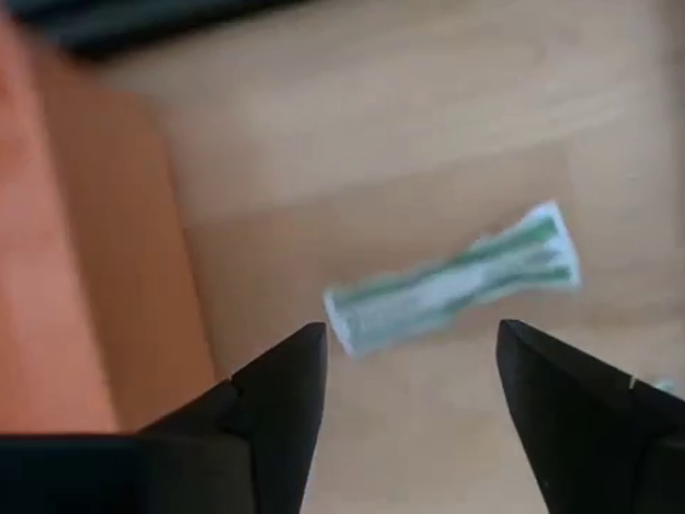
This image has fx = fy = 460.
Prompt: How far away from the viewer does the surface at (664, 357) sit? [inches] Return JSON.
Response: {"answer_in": 6.5}

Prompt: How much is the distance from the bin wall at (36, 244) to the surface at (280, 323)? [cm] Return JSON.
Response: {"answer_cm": 9.6}

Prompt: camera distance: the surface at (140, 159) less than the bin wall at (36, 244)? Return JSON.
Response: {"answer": true}

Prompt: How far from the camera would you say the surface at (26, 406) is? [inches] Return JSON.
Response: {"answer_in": 7.6}

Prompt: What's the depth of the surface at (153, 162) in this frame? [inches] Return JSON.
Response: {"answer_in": 6.3}

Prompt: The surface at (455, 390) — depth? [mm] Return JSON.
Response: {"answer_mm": 175}

